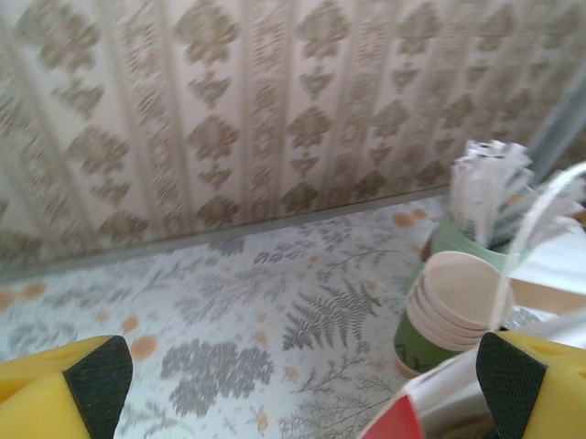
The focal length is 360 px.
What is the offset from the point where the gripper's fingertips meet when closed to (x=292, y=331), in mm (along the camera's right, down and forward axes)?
(-7, 112, 374)

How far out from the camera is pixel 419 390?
17.7 centimetres

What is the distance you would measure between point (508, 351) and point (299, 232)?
1.695 ft

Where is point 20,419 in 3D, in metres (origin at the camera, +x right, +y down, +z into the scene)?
(-0.047, 0.034, 0.060)

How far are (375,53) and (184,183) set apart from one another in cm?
32.2

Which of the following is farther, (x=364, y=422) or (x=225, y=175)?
(x=225, y=175)

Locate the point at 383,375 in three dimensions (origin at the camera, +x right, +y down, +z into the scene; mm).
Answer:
(107, 192, 438)

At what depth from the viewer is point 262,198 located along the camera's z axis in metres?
0.591

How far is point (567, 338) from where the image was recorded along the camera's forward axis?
0.208 meters

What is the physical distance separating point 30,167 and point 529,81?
0.786 meters

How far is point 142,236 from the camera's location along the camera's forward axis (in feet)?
1.821

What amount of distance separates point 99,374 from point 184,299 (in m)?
0.423

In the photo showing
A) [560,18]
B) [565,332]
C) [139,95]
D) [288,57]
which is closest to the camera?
[565,332]

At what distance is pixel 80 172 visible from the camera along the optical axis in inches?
17.54

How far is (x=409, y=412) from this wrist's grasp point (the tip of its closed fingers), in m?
0.099

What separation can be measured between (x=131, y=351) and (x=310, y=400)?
0.221 metres

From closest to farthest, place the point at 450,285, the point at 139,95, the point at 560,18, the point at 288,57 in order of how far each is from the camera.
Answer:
the point at 450,285, the point at 139,95, the point at 288,57, the point at 560,18

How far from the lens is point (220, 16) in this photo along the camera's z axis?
0.382 metres

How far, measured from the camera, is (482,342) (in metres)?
0.091

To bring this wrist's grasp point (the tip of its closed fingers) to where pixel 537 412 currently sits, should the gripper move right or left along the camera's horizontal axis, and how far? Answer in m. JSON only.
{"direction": "right", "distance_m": 0.047}

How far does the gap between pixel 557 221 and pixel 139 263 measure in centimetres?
52.6

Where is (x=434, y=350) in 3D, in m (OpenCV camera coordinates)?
(0.149, 0.141, 0.381)

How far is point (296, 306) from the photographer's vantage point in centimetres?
49.4

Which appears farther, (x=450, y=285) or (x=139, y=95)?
(x=139, y=95)

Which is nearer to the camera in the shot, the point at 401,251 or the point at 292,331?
the point at 292,331

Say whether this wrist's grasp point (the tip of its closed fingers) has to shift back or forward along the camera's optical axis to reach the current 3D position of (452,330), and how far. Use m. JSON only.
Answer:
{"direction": "forward", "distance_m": 0.251}

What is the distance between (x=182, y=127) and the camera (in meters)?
0.455
